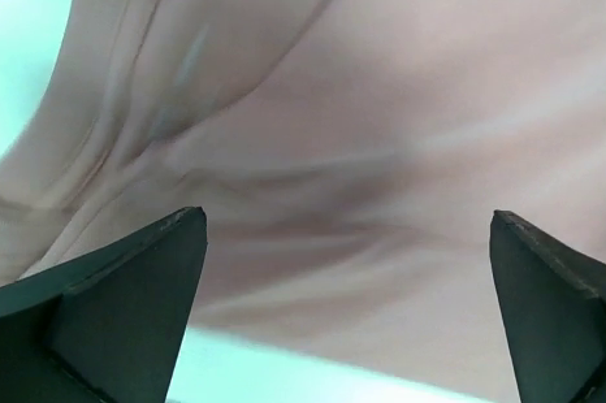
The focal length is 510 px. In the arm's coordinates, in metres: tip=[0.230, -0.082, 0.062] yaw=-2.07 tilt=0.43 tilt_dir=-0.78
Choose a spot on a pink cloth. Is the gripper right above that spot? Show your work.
Pink cloth: at (354, 51)
Where the gripper would land: (333, 143)
Offset right in the picture ≈ 0.009 m
Offset up in the picture ≈ 0.036 m
Picture right, in the arm's axes = (cos(yaw), sin(yaw)) = (cos(-2.07), sin(-2.07)) = (-0.479, -0.878)
Picture up, in the arm's axes = (-sin(yaw), cos(yaw)) = (0.878, -0.479)
Move = offset right * picture right + offset up * picture up = 0.009 * (-0.479, -0.878) + 0.036 * (0.878, -0.479) = (0.027, -0.025) m
Target = tip + move = (0.230, -0.082) + (0.027, -0.025) = (0.257, -0.107) m
Length of the move = sqrt(0.027^2 + (-0.025)^2) = 0.037 m
Lined up (within 0.02 m)? 0.037 >= 0.02, so no
